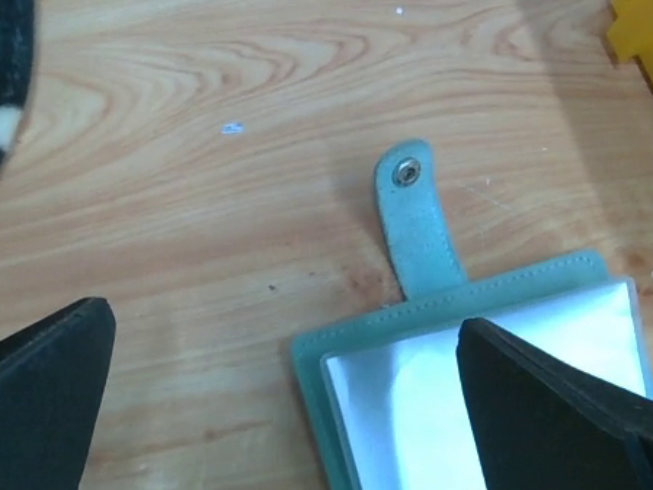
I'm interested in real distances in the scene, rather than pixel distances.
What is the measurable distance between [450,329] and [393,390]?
2.4 centimetres

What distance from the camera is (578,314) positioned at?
0.183 meters

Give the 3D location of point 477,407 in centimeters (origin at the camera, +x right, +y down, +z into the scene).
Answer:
(3.2, 3.5, 13.6)

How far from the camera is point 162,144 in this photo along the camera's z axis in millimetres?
224

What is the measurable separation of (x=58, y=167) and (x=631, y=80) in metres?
0.215

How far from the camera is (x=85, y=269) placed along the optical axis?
0.677ft

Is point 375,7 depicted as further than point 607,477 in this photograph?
Yes

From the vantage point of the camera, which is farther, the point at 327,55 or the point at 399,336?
the point at 327,55

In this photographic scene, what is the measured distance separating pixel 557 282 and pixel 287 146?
101mm

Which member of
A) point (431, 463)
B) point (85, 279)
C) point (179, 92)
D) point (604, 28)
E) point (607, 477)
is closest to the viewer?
point (607, 477)

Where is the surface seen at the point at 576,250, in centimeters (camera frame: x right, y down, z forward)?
(8.4, 0.2, 22.0)

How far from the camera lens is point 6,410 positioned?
0.318 feet

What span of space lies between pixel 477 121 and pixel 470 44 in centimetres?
3.4

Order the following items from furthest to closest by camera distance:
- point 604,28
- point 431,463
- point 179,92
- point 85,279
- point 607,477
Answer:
point 604,28, point 179,92, point 85,279, point 431,463, point 607,477

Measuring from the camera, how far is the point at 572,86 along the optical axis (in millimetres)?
242

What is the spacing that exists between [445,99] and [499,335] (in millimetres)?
127

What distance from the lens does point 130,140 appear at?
22.4 cm

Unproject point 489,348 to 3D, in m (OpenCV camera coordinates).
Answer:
(0.033, 0.021, 0.129)

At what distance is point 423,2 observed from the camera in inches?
9.90

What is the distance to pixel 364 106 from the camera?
0.767 ft

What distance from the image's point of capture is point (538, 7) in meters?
0.254

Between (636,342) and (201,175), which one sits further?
(201,175)

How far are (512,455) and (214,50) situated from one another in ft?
0.600
